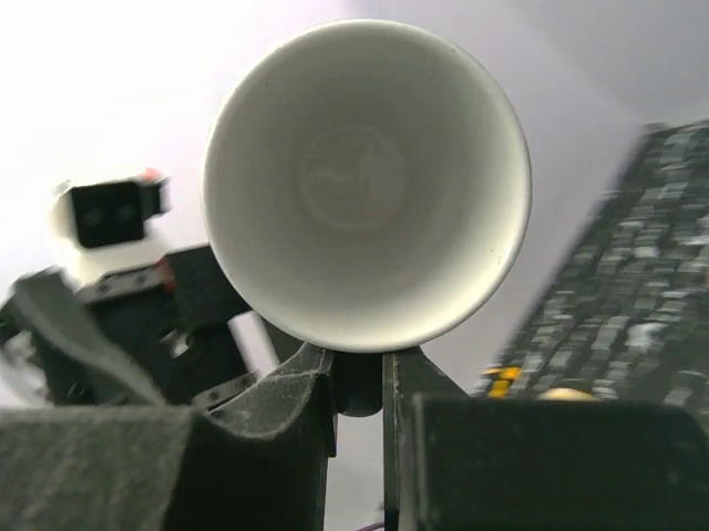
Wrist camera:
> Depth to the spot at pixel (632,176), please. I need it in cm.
73.0
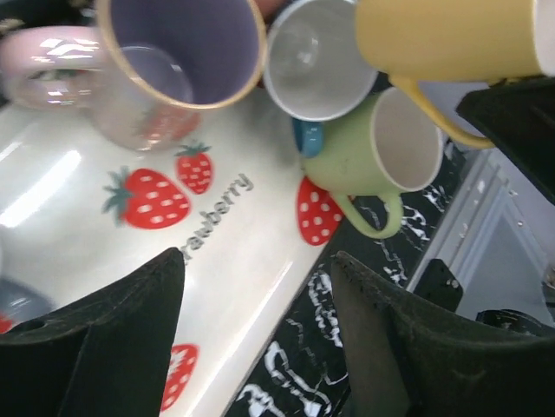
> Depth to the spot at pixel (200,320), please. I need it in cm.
29.9
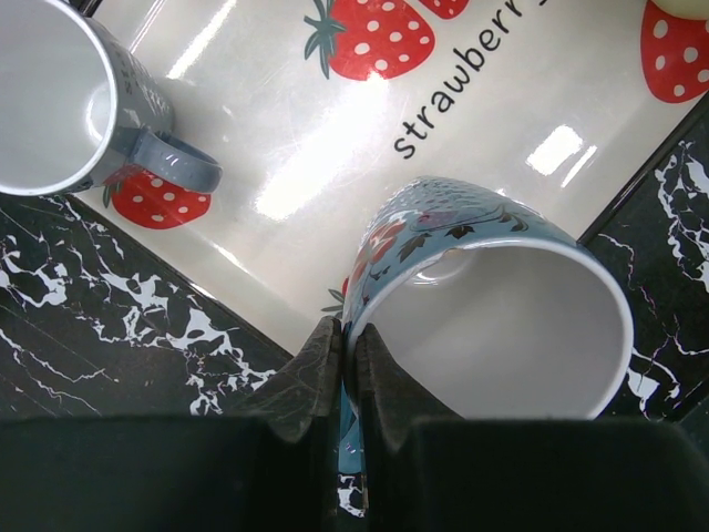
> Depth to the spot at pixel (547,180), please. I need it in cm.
25.1
